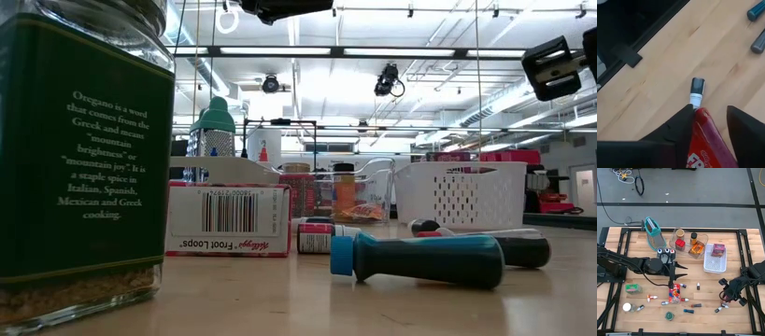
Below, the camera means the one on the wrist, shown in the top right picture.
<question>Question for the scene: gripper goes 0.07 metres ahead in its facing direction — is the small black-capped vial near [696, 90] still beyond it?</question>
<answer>yep</answer>
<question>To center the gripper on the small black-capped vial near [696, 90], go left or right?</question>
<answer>left</answer>
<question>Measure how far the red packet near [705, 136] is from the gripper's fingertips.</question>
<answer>0.023 metres</answer>
